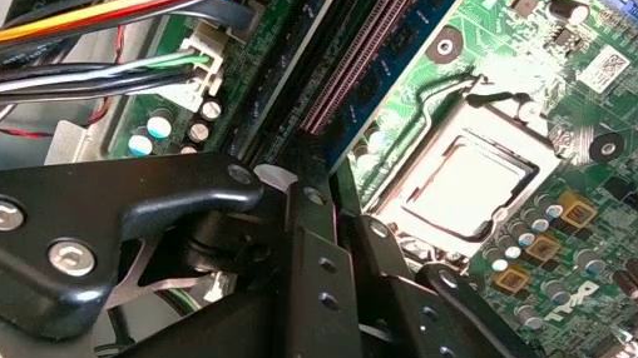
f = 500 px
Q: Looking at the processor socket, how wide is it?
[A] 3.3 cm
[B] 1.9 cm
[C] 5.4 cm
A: [C]
